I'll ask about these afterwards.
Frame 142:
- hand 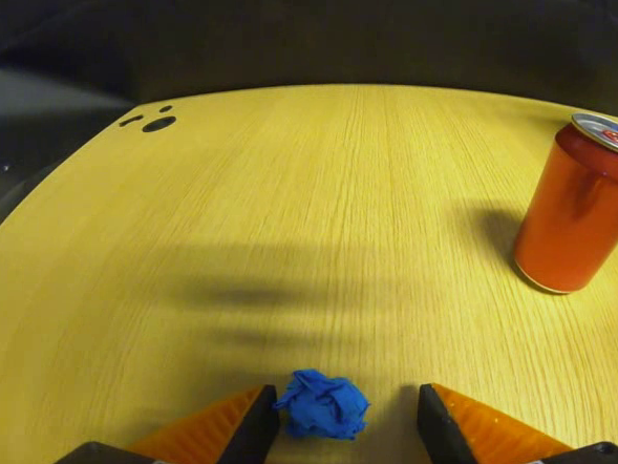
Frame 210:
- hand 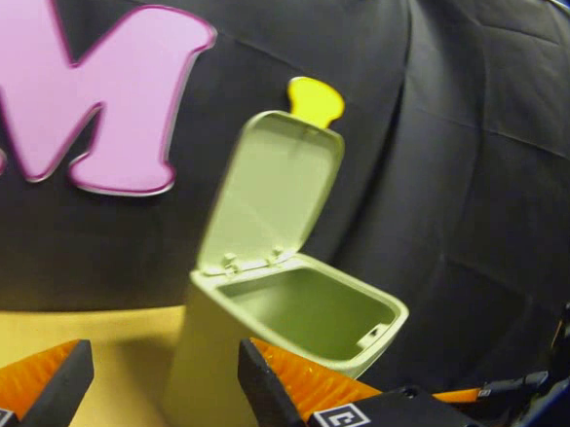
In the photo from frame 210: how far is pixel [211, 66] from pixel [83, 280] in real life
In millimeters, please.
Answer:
445 millimetres
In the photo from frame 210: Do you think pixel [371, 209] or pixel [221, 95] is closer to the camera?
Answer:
pixel [221, 95]
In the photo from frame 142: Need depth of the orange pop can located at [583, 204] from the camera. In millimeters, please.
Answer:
127 millimetres
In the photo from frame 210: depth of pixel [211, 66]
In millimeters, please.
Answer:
392 millimetres
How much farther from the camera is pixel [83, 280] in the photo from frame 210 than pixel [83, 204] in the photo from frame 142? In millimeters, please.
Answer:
124 millimetres
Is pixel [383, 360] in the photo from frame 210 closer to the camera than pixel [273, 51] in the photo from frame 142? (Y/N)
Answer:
N
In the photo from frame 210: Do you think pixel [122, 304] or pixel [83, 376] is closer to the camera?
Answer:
pixel [83, 376]
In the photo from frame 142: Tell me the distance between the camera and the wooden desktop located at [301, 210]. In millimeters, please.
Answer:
256 millimetres
